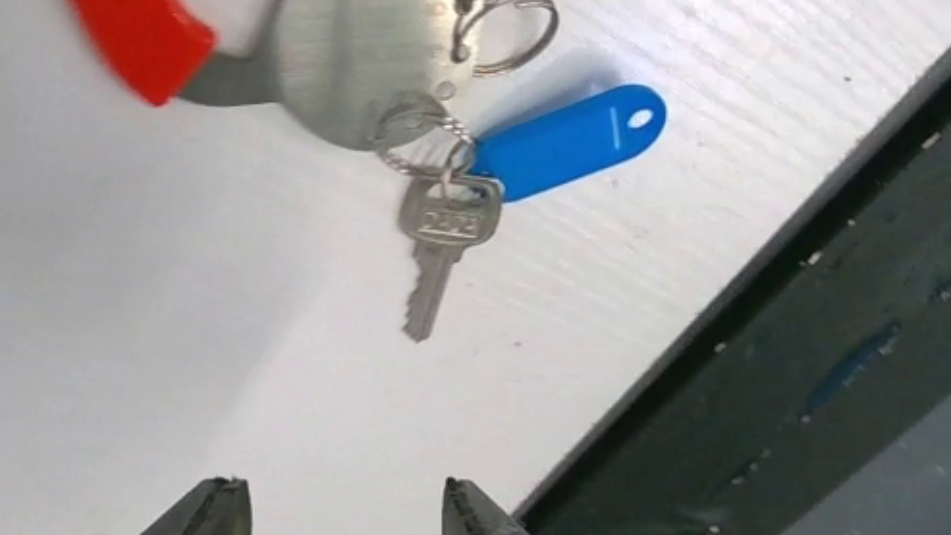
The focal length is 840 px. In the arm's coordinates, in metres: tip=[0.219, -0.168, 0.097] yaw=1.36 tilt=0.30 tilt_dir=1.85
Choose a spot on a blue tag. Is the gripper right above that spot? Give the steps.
Blue tag: at (598, 132)
Going straight down, the gripper lands at: (258, 243)
Offset right in the picture: about 0.084 m
Offset up in the picture: about 0.023 m
Picture right, in the arm's axes = (cos(yaw), sin(yaw)) = (cos(1.36), sin(1.36)) = (0.209, 0.978)
Picture up, in the arm's axes = (-sin(yaw), cos(yaw)) = (-0.978, 0.209)
Move = offset right * picture right + offset up * picture up = 0.084 * (0.209, 0.978) + 0.023 * (-0.978, 0.209) = (-0.005, 0.087) m
New position = tip + move = (0.219, -0.168) + (-0.005, 0.087) = (0.214, -0.081) m
Distance to move = sqrt((-0.005)^2 + 0.087^2) = 0.087 m
Lined up (within 0.02 m)? 0.087 >= 0.02, so no
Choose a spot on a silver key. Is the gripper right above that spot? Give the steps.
Silver key: at (452, 221)
Going straight down, the gripper lands at: (258, 243)
Offset right in the picture: about 0.051 m
Offset up in the picture: about -0.001 m
Picture right, in the arm's axes = (cos(yaw), sin(yaw)) = (cos(1.36), sin(1.36)) = (0.209, 0.978)
Picture up, in the arm's axes = (-sin(yaw), cos(yaw)) = (-0.978, 0.209)
Move = offset right * picture right + offset up * picture up = 0.051 * (0.209, 0.978) + (-0.001) * (-0.978, 0.209) = (0.012, 0.050) m
New position = tip + move = (0.219, -0.168) + (0.012, 0.050) = (0.231, -0.118) m
Distance to move = sqrt(0.012^2 + 0.050^2) = 0.051 m
Lined up (within 0.02 m)? 0.051 >= 0.02, so no
